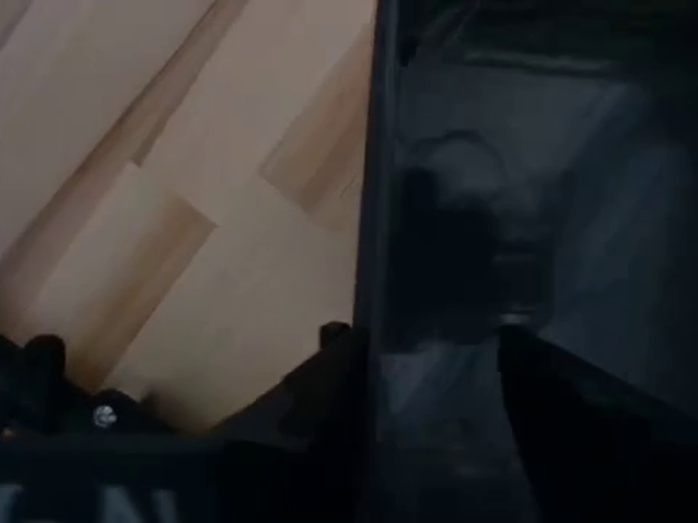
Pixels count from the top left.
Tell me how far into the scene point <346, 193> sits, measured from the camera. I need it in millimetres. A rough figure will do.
206 mm
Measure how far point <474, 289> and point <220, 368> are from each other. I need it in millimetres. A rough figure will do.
121 mm
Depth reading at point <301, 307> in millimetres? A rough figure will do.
214 mm
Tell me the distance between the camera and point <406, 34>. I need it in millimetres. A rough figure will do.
190 mm
